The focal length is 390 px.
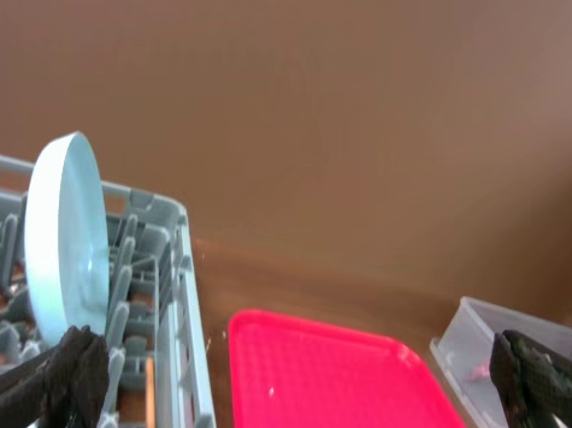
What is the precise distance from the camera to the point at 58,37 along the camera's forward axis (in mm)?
510

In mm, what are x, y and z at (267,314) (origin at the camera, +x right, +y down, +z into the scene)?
(-23, 133, 517)

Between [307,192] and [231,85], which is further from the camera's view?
[307,192]

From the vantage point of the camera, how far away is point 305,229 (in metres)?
0.700

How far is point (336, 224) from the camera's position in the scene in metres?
0.707

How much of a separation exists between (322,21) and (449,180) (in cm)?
36.3

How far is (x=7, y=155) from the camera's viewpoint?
0.560 metres

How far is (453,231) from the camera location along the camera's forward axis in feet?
2.488

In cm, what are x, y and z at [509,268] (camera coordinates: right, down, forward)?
(48.9, 12.0, 83.0)

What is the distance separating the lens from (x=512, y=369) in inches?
3.33

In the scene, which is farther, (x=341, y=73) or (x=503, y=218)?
(x=503, y=218)

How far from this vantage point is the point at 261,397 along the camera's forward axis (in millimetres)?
409

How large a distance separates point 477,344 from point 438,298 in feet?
0.922

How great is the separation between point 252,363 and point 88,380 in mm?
384

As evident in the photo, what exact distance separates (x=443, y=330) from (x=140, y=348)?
55.2 centimetres

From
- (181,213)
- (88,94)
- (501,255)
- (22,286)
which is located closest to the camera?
(22,286)

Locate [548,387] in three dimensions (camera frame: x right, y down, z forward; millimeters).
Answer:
(50, 33, 72)

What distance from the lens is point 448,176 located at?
0.701 meters

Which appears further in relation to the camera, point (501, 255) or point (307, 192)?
point (501, 255)

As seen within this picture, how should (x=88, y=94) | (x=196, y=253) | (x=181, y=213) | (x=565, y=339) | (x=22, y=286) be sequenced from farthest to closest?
(x=565, y=339)
(x=196, y=253)
(x=88, y=94)
(x=181, y=213)
(x=22, y=286)

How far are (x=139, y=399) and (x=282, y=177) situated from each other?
395 mm

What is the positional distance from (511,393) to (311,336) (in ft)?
1.539

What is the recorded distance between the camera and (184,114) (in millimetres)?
578
